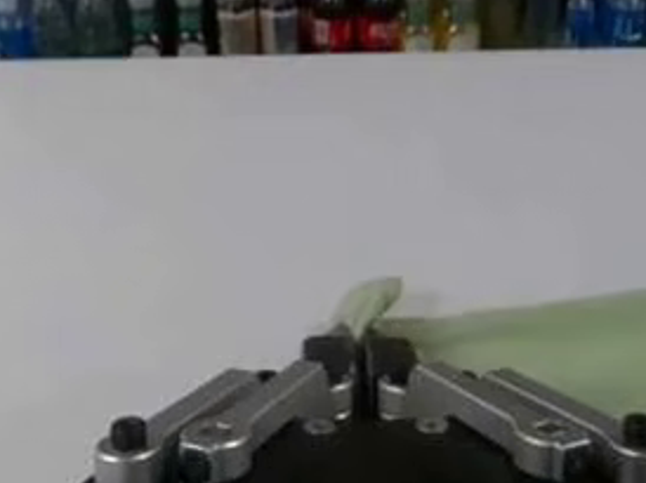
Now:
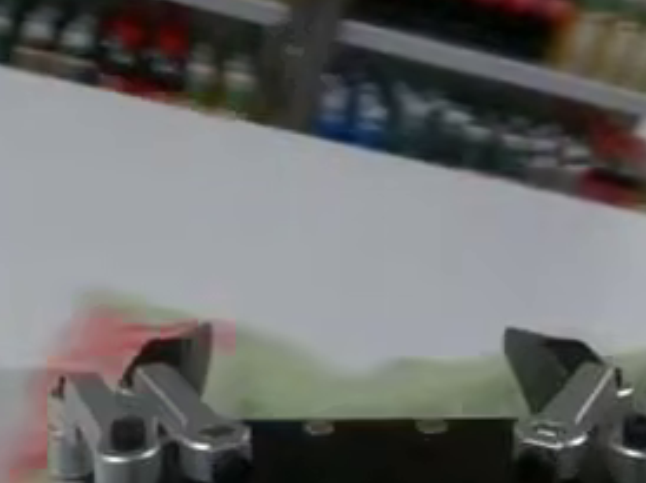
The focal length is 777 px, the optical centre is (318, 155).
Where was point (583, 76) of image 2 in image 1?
out of view
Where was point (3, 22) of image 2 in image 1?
out of view
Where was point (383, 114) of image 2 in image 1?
out of view
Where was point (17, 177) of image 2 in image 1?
[351, 238]
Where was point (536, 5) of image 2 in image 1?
out of view
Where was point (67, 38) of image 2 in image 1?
out of view
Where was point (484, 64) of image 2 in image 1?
out of view
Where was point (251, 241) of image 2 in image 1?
out of view
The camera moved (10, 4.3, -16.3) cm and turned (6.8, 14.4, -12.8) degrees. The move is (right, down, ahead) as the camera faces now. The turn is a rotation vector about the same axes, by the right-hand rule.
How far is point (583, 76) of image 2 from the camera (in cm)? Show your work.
Same point in image 1: out of view, so can't triangulate
Depth by eye ~ 152.3 cm
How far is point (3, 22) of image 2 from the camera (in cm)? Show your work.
Same point in image 1: out of view, so can't triangulate
Depth by eye ~ 133.0 cm
